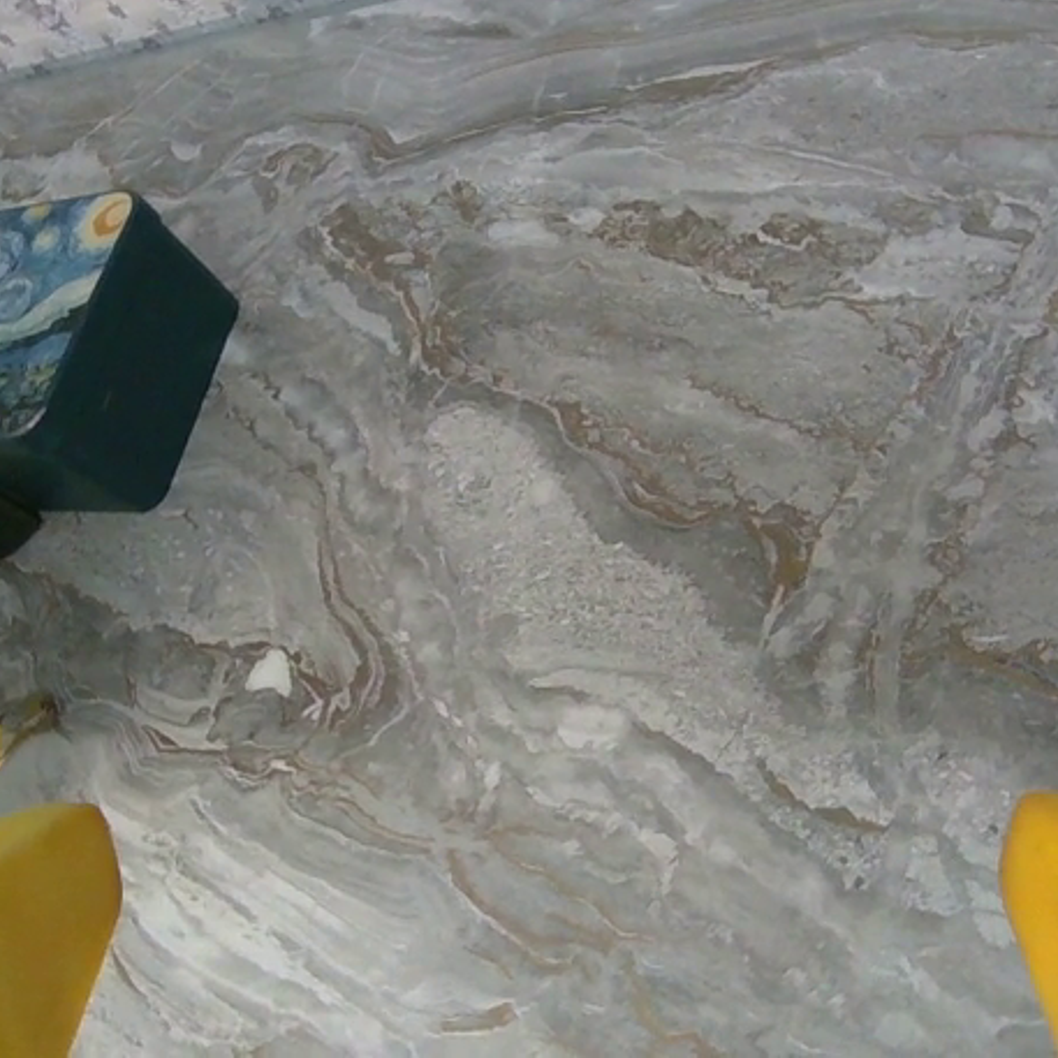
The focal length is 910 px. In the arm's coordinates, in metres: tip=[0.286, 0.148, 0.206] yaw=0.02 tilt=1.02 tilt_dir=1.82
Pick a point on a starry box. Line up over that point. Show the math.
Starry box: at (21, 357)
Where the gripper would land: (806, 963)
Gap right in the picture ≈ -0.272 m
Gap up in the picture ≈ 0.229 m
Picture right, in the arm's axes = (cos(yaw), sin(yaw)) = (cos(0.02), sin(0.02)) = (1.000, 0.020)
Picture up, in the arm's axes = (-sin(yaw), cos(yaw)) = (-0.020, 1.000)
Move = gap right * picture right + gap up * picture up = -0.272 * (1.000, 0.020) + 0.229 * (-0.020, 1.000) = (-0.277, 0.224) m
Target = tip + move = (0.286, 0.148) + (-0.277, 0.224) = (0.009, 0.372) m
Length of the move = sqrt((-0.277)^2 + 0.224^2) = 0.356 m
Lined up before moving (within 0.02 m)? 0.356 >= 0.02, so no
